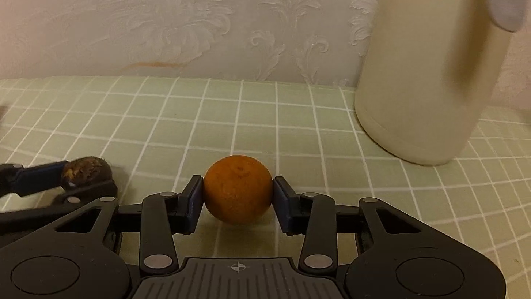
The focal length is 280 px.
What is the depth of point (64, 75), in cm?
35.9
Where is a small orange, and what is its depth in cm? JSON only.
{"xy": [237, 183], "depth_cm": 13.0}
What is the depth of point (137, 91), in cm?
29.7
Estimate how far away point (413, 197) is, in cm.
18.5
